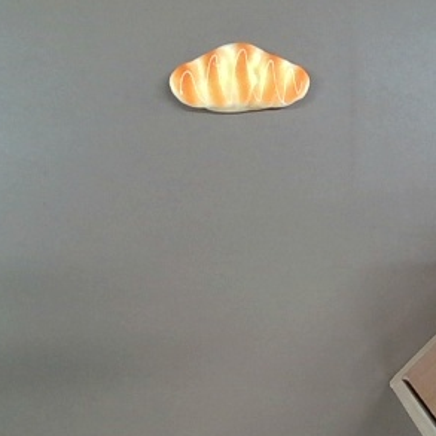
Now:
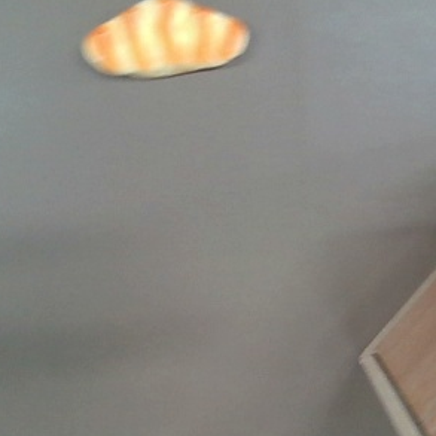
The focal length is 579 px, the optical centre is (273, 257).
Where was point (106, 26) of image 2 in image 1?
[189, 64]
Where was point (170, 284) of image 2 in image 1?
[221, 300]
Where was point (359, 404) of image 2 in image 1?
[386, 427]
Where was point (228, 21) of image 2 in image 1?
[294, 69]
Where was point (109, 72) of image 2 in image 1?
[189, 104]
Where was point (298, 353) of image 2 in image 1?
[333, 373]
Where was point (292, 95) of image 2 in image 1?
[346, 137]
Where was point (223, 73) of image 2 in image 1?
[287, 113]
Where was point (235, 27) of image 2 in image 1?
[300, 74]
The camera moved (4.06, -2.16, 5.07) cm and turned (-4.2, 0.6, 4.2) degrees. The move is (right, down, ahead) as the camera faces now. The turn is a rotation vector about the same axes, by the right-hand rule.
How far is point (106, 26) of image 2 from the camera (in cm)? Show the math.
In image 1: (189, 64)
Lens distortion: small
Corrected for the turn = (189, 64) rotated by (4.2, -0.6, -4.2) degrees = (164, 22)
Shift in x = 164 - 106 = 58 px
Pixels from centre = 164 - 273 = -109 px
Depth = (focal length * move right - pixels from centre * move ahead) / shift = (579 * 4.06 - (-109) * 5.07) / 58 = (2350.74 - (-552.63)) / 58 = 2903.37 / 58 = 50.1 cm
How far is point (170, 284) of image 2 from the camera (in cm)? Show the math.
In image 1: (221, 300)
Lens distortion: small
Corrected for the turn = (221, 300) rotated by (4.2, -0.6, -4.2) degrees = (217, 261)
Shift in x = 217 - 170 = 47 px
Pixels from centre = 217 - 273 = -56 px
Depth = (focal length * move right - pixels from centre * move ahead) / shift = (579 * 4.06 - (-56) * 5.07) / 47 = (2350.74 - (-283.92)) / 47 = 2634.66 / 47 = 56.1 cm
